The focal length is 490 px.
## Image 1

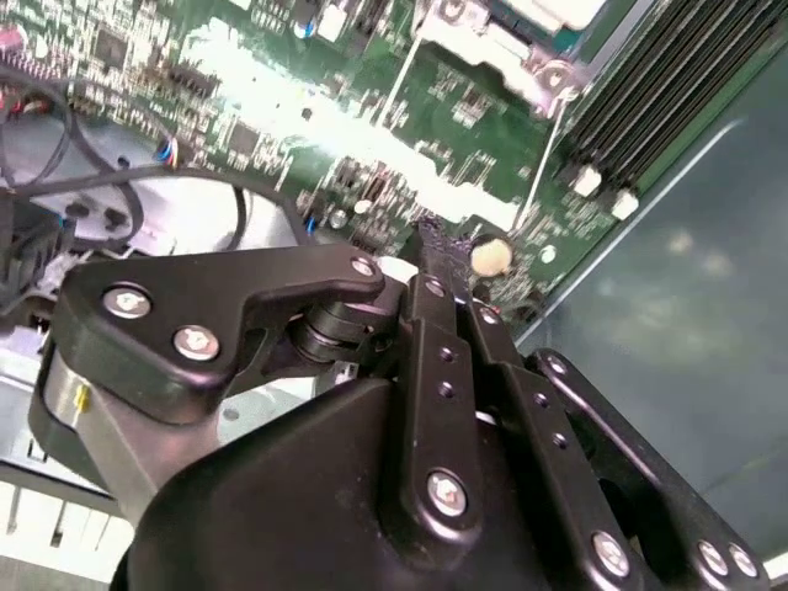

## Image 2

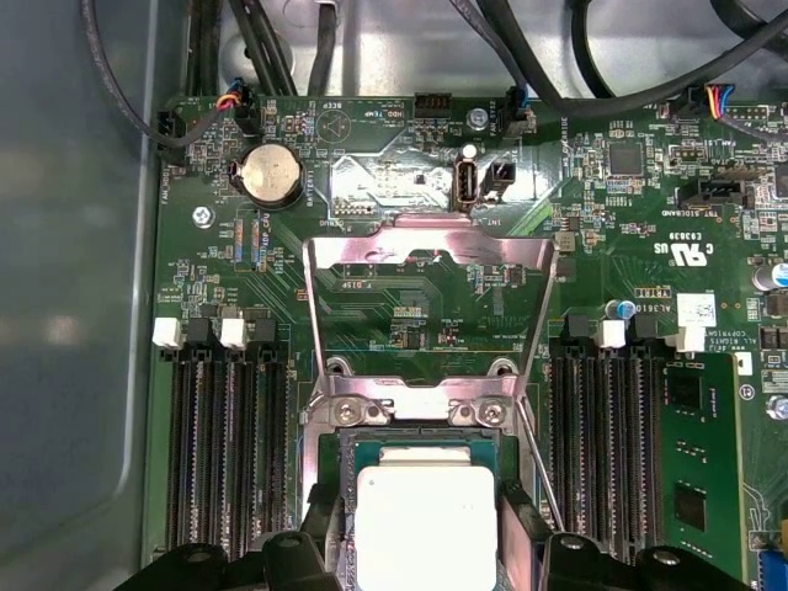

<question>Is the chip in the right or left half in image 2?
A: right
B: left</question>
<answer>A</answer>
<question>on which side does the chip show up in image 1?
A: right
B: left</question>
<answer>B</answer>
